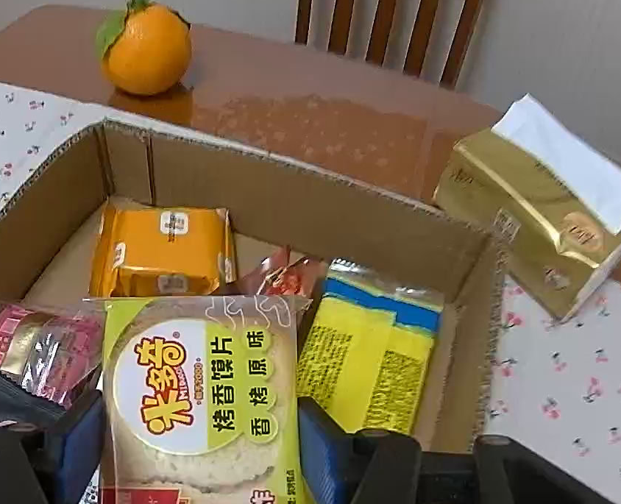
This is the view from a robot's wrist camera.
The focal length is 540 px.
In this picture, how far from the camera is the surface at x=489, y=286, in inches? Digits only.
10.9
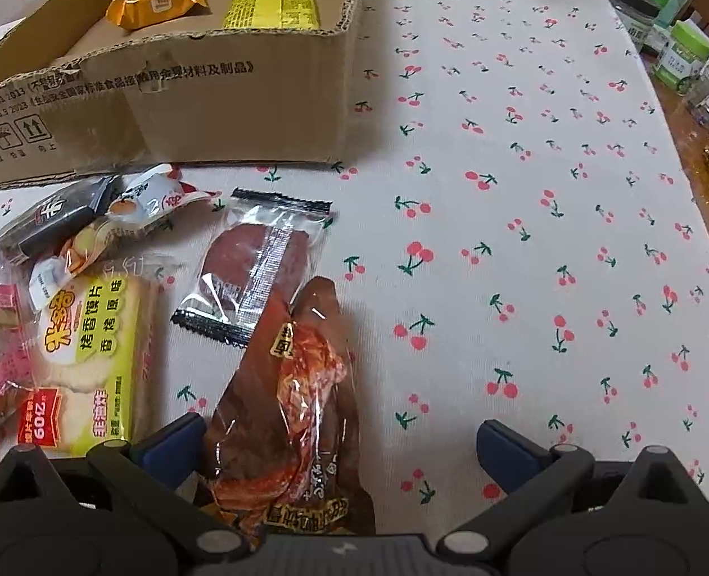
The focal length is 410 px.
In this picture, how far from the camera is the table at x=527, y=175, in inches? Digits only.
8.6
